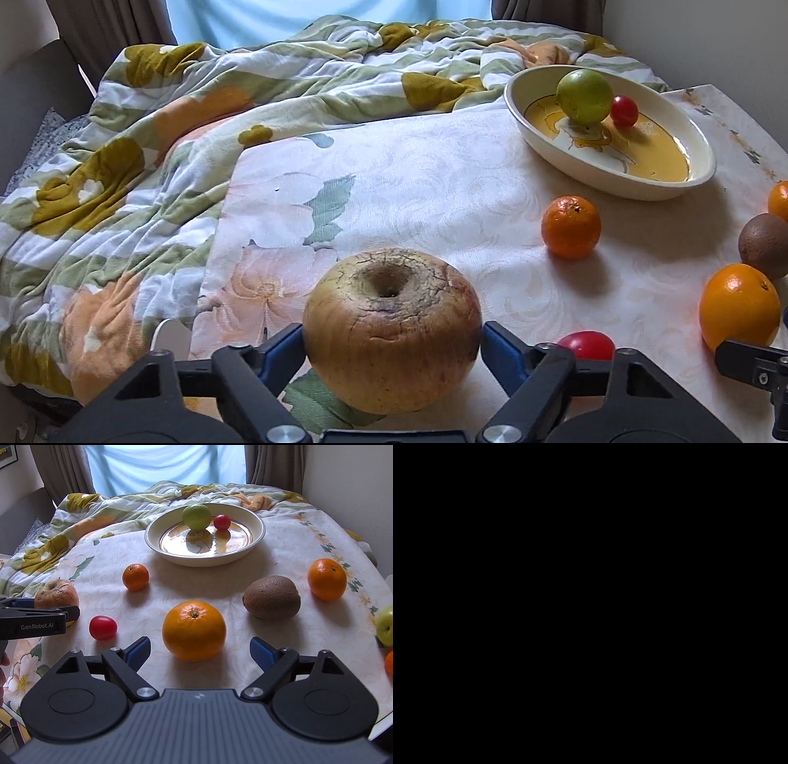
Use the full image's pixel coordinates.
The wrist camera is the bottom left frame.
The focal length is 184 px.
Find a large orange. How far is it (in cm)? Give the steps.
Pixel: (194, 630)
Endpoints: (162, 630), (226, 630)
Apparent size = 226 − 162 = 64 px
Real size ≈ 5.5 cm
Depth = focal length × real size / apparent size = 184 × 5.5 / 64 = 15.8 cm
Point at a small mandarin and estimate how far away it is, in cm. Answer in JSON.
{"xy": [135, 576], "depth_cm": 22.3}
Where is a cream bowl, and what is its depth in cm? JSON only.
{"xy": [258, 518], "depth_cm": 28.0}
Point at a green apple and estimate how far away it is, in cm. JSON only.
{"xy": [197, 516], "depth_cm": 28.7}
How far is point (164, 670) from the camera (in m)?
0.16
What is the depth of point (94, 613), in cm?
21.9
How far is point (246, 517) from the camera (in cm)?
30.9
